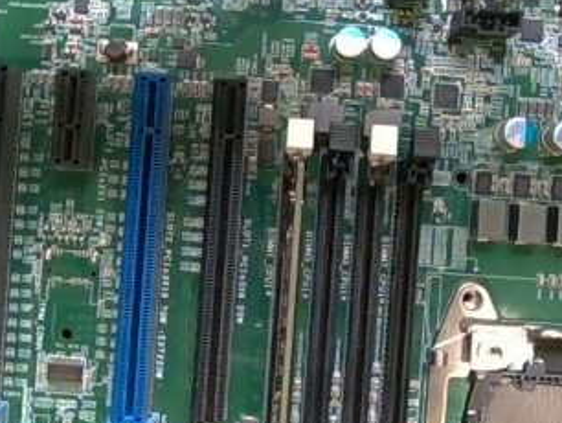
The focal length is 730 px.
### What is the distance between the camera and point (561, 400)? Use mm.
197 millimeters.

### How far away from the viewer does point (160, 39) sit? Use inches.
7.6 inches.

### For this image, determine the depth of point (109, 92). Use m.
0.193 meters.

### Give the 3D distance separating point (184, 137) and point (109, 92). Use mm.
24 millimeters.

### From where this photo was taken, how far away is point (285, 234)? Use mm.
194 millimeters.

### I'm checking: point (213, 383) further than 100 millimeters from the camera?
Yes.

